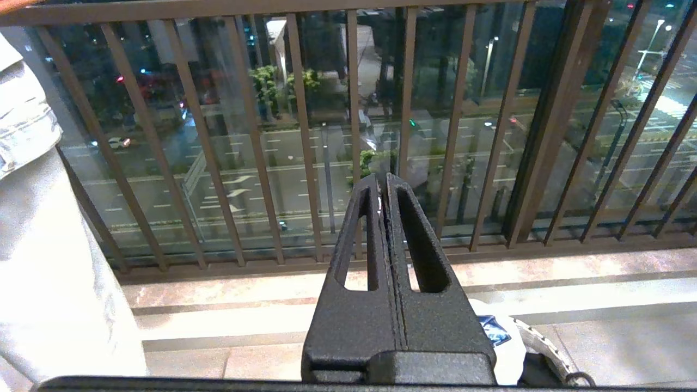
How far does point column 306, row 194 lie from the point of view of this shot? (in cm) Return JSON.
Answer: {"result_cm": 107.0}
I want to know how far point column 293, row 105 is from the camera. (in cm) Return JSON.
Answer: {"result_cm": 89.7}
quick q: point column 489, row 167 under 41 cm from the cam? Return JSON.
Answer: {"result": false}
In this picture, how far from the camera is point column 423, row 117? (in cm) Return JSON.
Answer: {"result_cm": 93.4}
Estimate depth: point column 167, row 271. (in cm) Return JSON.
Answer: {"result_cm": 118.8}
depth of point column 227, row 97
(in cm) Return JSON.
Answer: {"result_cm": 87.4}
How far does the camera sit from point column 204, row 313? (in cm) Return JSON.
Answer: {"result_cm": 120.8}
